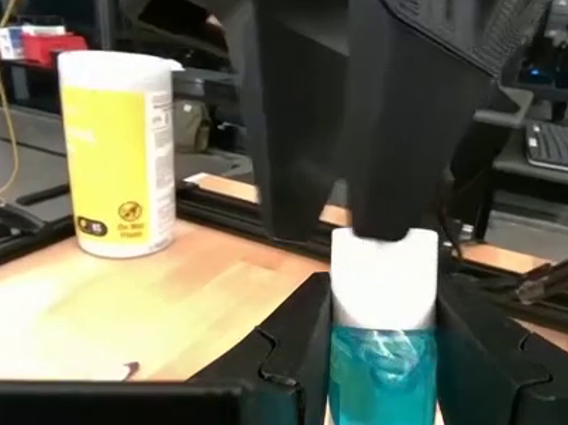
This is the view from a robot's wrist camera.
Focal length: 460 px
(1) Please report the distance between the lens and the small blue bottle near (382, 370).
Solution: about 3.5 in
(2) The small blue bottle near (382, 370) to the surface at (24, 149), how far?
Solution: about 156.9 in
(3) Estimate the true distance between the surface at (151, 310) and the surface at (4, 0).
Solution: about 193.2 in
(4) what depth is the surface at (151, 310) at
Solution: about 17.9 in
